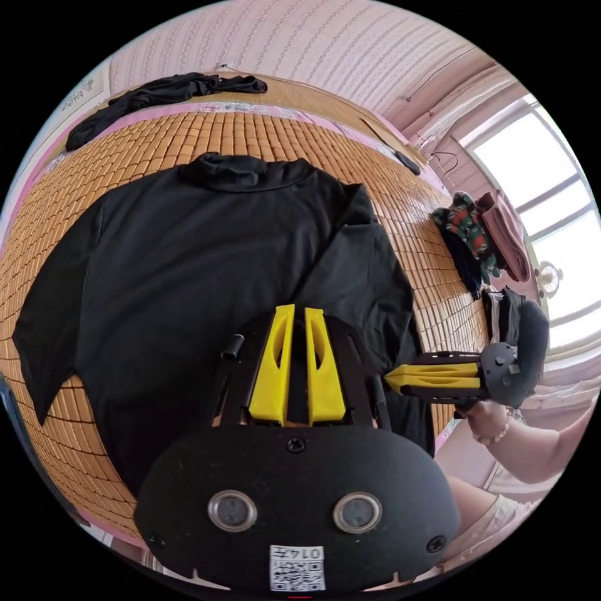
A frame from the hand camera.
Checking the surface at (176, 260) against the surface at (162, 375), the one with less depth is the surface at (162, 375).
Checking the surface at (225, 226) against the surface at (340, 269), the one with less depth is the surface at (225, 226).
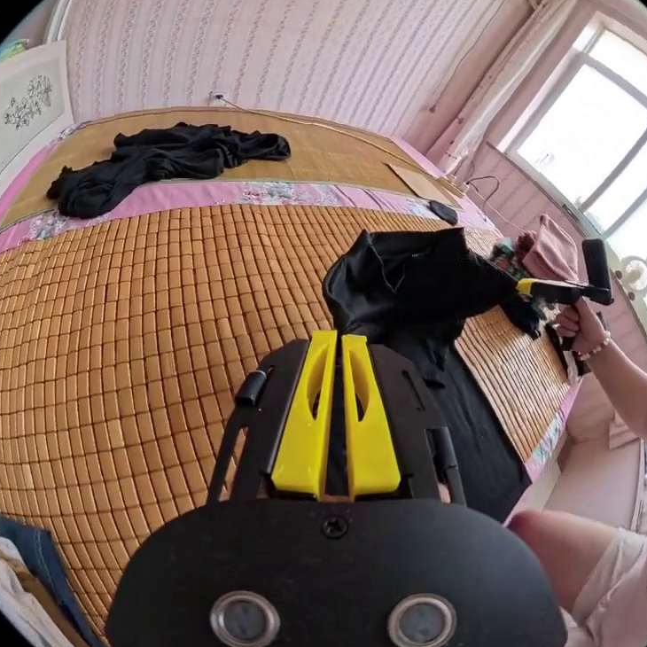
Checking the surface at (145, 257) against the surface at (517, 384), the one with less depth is the surface at (145, 257).
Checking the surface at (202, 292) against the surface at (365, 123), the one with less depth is the surface at (202, 292).
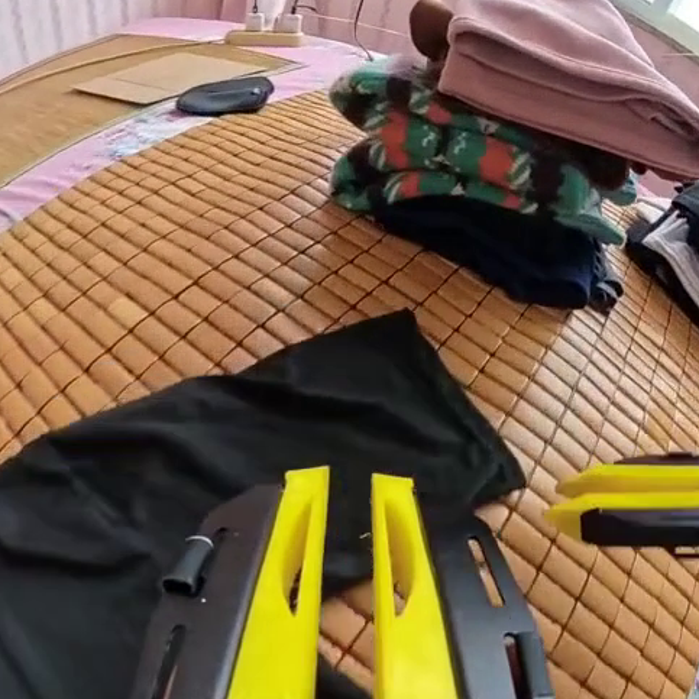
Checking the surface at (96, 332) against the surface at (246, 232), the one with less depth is the surface at (96, 332).
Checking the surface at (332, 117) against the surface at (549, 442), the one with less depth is the surface at (549, 442).
